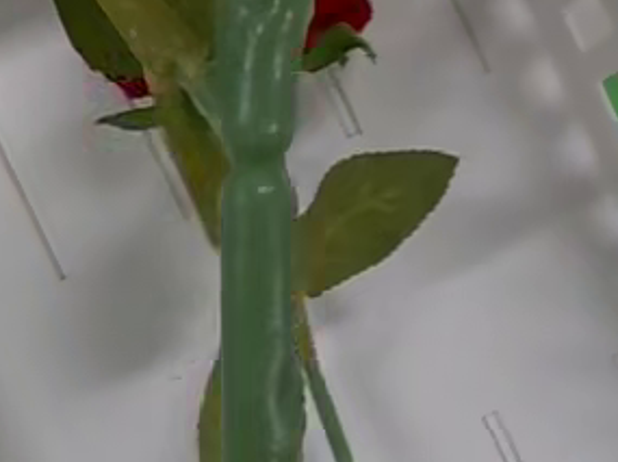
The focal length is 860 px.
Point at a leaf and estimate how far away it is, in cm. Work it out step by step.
Position in the image: (354, 215)
Endpoints: (330, 170), (397, 244)
Apparent size = √((397 - 330)² + (244 - 170)²) = 100 px
Physical size ≈ 2.8 cm
Depth = focal length · physical size / apparent size = 860 · 2.8 / 100 = 24.1 cm
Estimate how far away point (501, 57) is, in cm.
28.1
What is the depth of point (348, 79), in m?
0.28
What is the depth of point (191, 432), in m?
0.29
